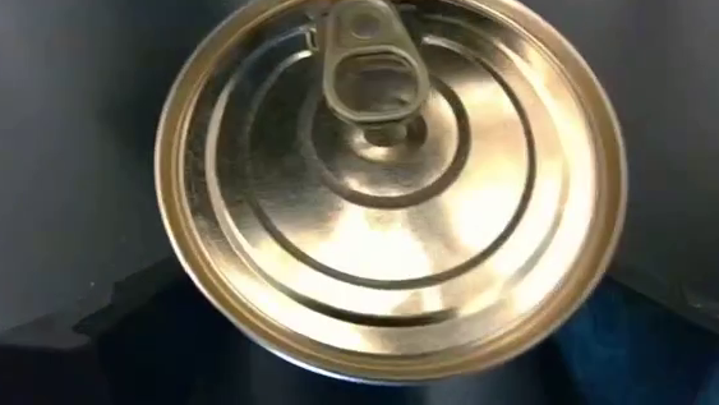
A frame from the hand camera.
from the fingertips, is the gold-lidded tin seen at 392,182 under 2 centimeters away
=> No
